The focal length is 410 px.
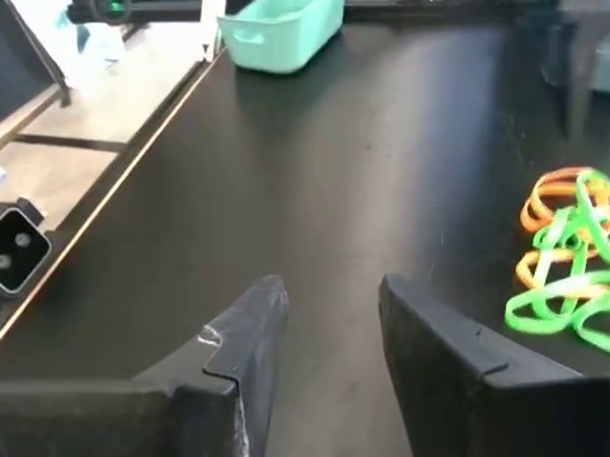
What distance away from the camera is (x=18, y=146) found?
6.514 feet

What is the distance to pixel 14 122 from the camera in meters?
2.086

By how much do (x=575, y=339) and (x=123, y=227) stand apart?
0.291m

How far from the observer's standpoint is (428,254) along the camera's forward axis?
259 millimetres

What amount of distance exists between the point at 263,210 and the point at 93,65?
283.9 cm

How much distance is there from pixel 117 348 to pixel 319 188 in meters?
0.171

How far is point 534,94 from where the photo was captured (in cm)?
36.7

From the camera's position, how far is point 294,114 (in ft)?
1.253

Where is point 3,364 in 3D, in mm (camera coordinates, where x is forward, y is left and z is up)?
(235, 174, -78)

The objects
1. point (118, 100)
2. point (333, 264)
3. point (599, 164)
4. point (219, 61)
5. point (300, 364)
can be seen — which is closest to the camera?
point (300, 364)

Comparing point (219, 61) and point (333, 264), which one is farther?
point (219, 61)

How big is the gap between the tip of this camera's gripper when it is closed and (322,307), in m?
0.134

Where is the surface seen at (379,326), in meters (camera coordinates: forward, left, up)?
(0.229, -0.041, -0.054)

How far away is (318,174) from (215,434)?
0.925 ft

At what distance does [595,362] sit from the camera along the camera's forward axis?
0.670ft

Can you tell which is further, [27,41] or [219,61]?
[27,41]

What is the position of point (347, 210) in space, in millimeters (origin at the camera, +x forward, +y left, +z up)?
(292, -29, 13)

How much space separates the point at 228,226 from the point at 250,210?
0.069 ft

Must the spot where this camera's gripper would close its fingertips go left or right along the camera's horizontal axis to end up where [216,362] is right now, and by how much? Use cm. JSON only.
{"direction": "left", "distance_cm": 2.3}

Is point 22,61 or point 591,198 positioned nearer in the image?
point 591,198

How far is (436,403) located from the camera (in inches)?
2.90

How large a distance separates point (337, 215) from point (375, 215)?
26 mm

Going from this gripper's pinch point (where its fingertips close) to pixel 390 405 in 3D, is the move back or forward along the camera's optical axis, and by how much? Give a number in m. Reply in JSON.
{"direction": "forward", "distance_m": 0.091}

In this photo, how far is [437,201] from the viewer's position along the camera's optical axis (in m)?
0.289

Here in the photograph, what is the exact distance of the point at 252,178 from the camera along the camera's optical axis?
32.7 cm

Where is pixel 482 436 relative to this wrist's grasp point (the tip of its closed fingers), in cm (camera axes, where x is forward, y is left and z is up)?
(-5.0, -1.6, -1.1)

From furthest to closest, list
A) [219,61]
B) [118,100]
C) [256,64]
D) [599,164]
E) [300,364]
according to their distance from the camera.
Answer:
[118,100]
[219,61]
[256,64]
[599,164]
[300,364]
